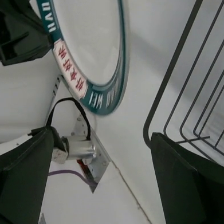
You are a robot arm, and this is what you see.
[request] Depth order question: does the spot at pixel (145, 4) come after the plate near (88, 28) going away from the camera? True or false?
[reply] true
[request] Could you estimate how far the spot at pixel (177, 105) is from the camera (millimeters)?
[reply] 415 mm
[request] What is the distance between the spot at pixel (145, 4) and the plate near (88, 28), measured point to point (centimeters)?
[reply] 33.4 cm
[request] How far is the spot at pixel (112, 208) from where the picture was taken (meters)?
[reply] 0.554 m
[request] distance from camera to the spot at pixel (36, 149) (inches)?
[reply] 4.5 in
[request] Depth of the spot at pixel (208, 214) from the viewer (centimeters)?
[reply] 7.1 cm
